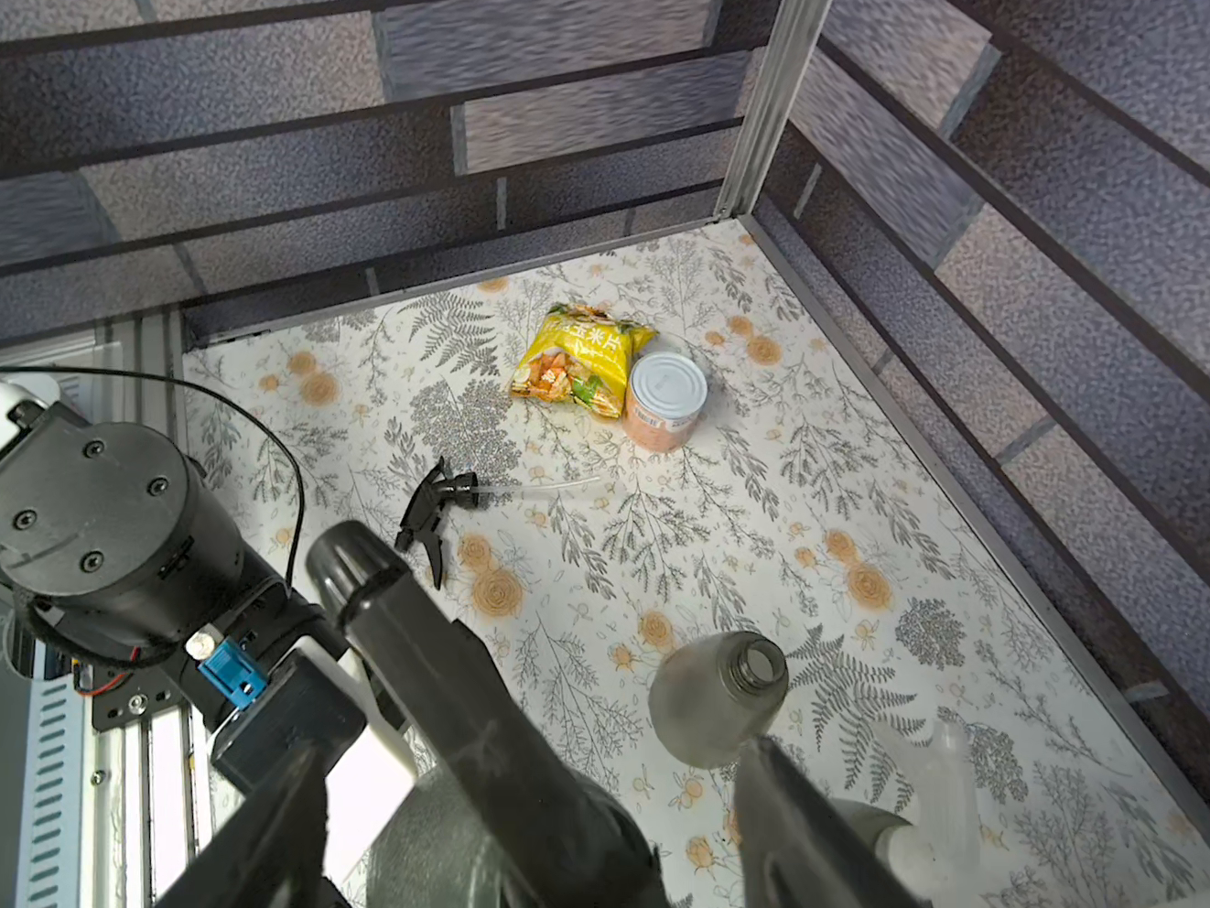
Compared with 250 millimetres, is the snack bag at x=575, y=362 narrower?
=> Yes.
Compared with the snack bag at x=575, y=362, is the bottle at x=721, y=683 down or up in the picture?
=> Down.
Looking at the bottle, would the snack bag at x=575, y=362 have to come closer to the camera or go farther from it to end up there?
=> Closer.
